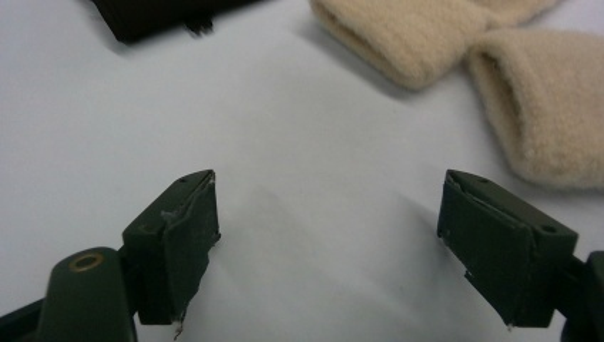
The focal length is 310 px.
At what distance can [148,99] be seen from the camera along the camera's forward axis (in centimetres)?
14.1

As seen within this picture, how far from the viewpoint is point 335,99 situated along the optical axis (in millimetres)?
139

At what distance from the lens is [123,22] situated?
151 mm

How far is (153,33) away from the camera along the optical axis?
0.531 feet

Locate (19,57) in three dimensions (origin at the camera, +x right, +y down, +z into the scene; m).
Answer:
(-0.143, -0.057, 0.156)

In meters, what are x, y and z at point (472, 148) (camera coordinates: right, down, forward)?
(0.070, -0.009, 0.126)

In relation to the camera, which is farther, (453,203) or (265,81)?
(265,81)

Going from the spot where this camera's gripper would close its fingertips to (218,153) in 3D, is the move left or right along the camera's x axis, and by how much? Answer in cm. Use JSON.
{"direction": "left", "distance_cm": 4.3}

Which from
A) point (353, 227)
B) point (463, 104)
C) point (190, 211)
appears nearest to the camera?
point (190, 211)

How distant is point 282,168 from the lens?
0.122m

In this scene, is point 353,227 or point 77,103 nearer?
point 353,227

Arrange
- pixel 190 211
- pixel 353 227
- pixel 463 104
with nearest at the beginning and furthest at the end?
pixel 190 211
pixel 353 227
pixel 463 104

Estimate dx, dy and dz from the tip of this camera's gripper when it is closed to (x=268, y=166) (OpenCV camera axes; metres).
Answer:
(-0.022, -0.008, 0.010)

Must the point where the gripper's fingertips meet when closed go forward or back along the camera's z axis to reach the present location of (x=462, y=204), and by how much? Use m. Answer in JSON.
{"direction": "back", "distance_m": 0.032}

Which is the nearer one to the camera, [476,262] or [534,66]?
[476,262]

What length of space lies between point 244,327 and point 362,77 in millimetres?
114

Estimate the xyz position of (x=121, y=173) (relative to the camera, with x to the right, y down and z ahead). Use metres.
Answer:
(-0.071, 0.001, 0.123)

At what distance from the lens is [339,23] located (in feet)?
0.469

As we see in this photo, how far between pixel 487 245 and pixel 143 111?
0.454 ft

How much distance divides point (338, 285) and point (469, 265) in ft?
0.134

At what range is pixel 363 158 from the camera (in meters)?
0.124

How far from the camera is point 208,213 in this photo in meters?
0.085

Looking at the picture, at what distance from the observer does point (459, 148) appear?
0.126 m

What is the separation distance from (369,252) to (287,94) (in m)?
0.077

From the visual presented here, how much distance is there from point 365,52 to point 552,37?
7.2 centimetres

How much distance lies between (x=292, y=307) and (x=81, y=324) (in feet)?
0.210

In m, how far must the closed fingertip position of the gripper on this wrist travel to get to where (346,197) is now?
0.010
